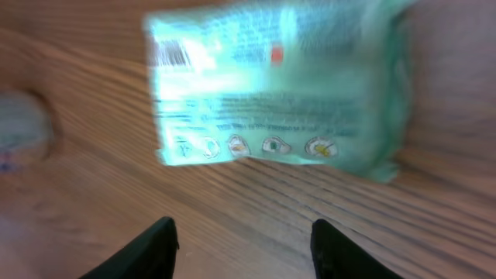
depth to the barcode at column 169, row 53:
12 cm
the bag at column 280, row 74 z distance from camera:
11 cm
